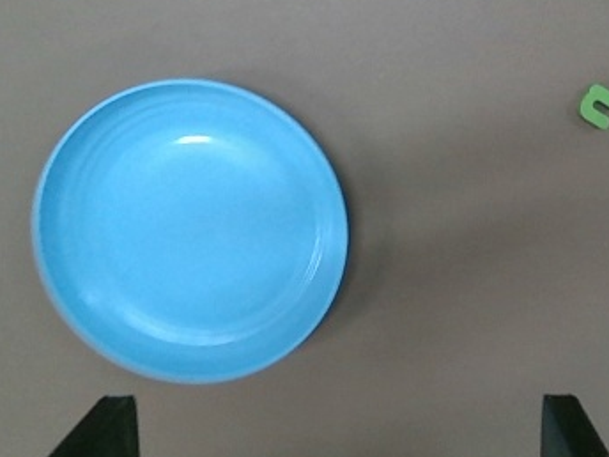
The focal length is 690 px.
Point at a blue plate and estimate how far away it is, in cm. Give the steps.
Pixel: (192, 215)
Endpoints: (79, 120), (299, 340)
Apparent size = √((299 − 79)² + (340 − 120)²) = 311 px
Physical size ≈ 19.6 cm
Depth = focal length × physical size / apparent size = 690 × 19.6 / 311 = 43.5 cm
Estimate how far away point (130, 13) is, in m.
0.432
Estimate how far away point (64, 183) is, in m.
0.434
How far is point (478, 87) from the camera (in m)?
0.444
